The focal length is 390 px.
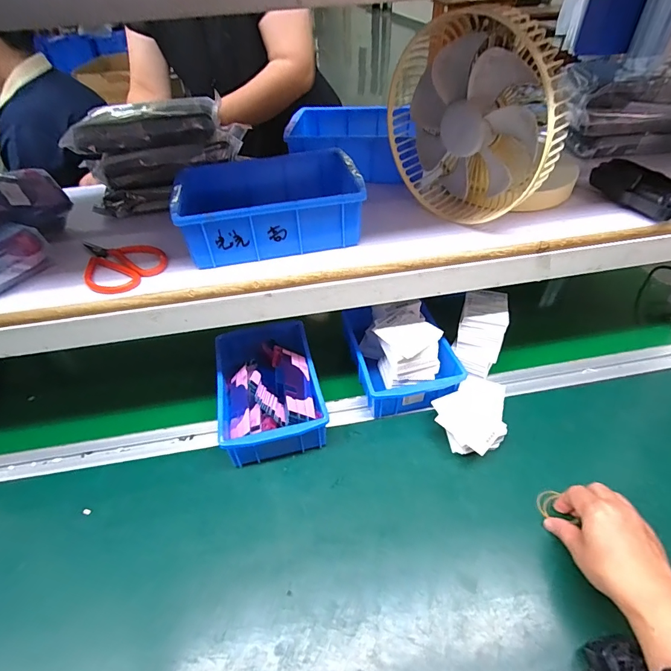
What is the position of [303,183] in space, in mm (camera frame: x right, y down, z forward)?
(-40, -190, 492)

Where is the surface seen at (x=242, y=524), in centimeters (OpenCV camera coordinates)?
(-10.8, 21.9, 45.5)

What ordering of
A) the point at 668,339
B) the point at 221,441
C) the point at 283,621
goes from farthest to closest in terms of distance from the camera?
the point at 668,339 > the point at 221,441 > the point at 283,621

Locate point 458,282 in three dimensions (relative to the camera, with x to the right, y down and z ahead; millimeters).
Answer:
(142, -61, 453)

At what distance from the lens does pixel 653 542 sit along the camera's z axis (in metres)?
0.356

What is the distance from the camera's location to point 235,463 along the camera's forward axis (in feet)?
1.608

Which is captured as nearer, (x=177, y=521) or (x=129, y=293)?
(x=129, y=293)

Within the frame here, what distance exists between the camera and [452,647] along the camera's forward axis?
1.206 feet

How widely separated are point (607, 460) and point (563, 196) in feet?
1.116

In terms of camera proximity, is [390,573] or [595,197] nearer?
[390,573]

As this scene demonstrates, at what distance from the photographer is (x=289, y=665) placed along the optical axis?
363mm

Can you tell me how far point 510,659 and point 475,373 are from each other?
1.064 ft

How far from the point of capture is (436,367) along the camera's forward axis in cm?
51.1

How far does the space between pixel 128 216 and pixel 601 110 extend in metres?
0.640

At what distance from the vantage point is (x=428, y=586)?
40.3cm

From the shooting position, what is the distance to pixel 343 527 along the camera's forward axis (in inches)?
17.58

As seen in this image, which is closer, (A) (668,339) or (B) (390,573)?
(B) (390,573)

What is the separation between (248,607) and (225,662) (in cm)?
4.6

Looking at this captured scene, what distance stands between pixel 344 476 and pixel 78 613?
30.6 centimetres

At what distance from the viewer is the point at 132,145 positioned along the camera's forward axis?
1.564ft

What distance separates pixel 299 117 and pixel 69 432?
0.572 meters

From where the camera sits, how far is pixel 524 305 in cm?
101.0

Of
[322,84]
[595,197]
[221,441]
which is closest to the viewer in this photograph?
[221,441]
